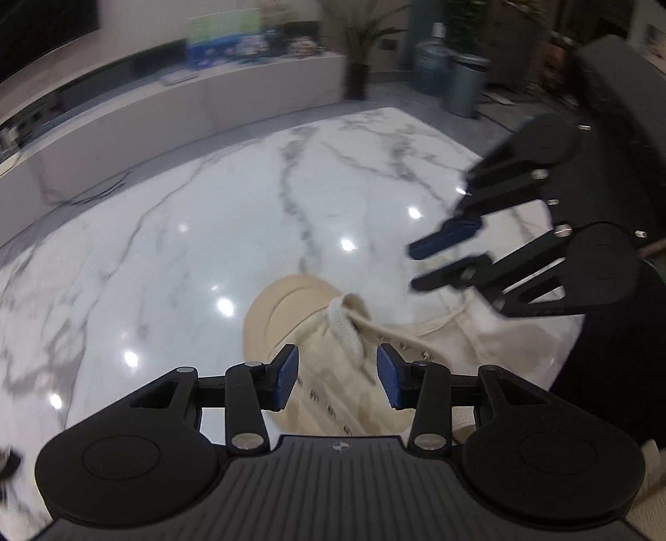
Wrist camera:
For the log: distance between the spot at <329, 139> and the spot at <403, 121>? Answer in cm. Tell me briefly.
The distance is about 19.8 centimetres.
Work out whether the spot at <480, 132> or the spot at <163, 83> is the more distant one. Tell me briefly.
The spot at <480, 132>, I'd say.
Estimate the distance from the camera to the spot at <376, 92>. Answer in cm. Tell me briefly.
Close to 177.8 centimetres.
